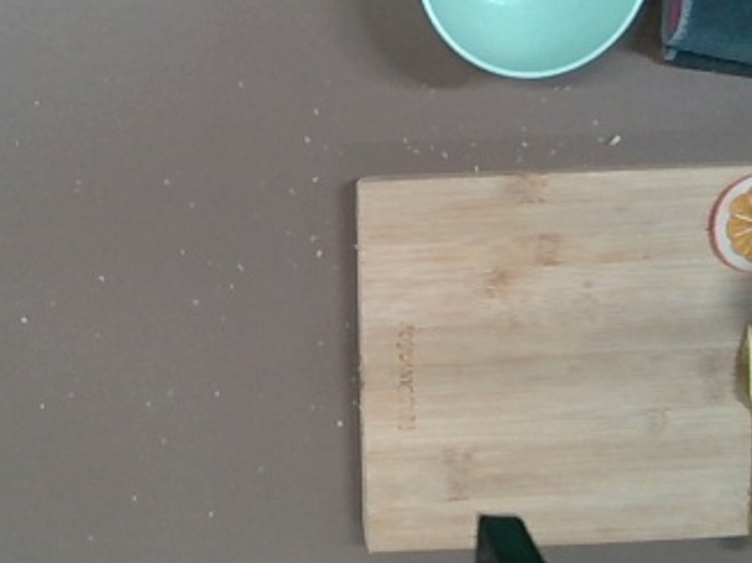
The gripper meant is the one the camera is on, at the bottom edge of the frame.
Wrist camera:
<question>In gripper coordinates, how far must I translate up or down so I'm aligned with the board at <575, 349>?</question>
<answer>Down by 6.5 cm</answer>
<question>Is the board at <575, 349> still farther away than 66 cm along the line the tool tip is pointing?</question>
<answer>No</answer>
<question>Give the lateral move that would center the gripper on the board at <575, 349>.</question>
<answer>Right by 19.0 cm</answer>
